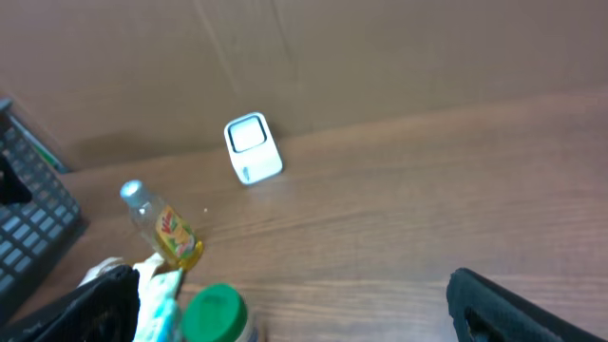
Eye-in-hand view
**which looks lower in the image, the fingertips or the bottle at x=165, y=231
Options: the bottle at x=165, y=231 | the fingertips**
the fingertips

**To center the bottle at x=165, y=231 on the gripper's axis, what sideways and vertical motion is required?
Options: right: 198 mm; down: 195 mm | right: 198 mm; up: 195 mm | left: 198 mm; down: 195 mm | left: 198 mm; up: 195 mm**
left: 198 mm; down: 195 mm

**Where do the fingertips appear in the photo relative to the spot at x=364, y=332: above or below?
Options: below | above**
above

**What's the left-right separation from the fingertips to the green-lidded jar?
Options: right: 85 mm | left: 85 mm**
left: 85 mm

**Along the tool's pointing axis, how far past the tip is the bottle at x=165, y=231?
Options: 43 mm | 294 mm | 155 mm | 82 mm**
294 mm

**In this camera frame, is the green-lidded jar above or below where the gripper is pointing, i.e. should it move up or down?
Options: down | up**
down

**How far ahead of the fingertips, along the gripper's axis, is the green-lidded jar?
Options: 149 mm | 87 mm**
149 mm

